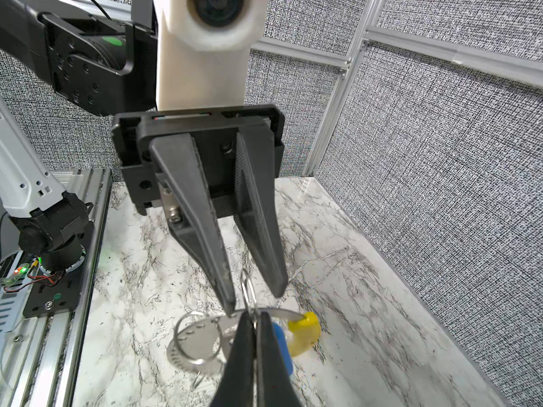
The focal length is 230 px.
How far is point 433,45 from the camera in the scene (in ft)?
1.76

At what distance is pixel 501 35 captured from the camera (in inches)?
18.08

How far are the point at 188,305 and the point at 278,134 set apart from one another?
1.311 ft

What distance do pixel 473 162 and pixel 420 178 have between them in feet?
0.37

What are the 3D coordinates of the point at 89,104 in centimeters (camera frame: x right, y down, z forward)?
(-16.4, -8.3, 19.2)

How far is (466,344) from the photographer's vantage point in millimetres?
549

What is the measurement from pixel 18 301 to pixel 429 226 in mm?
871

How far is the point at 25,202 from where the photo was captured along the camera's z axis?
0.31 m

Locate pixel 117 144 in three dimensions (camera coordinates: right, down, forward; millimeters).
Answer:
(-81, -29, 114)

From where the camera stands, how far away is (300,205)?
768 millimetres

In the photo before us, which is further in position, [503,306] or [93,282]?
[503,306]

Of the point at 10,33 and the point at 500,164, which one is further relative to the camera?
the point at 500,164

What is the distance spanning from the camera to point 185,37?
8.0cm

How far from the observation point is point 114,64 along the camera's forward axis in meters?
0.17

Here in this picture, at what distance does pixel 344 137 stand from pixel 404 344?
1.960ft

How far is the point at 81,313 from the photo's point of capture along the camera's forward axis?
38.0cm

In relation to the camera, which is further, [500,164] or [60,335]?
[500,164]

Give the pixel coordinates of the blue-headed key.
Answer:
[282,347]
